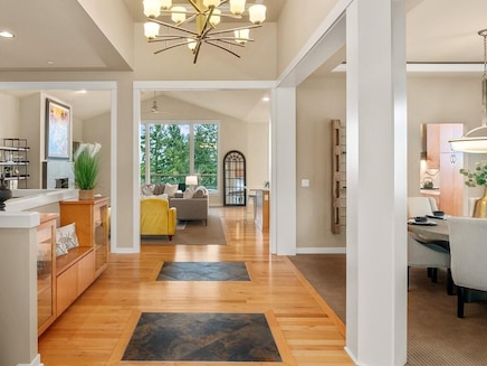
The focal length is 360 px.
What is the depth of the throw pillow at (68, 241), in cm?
366.6
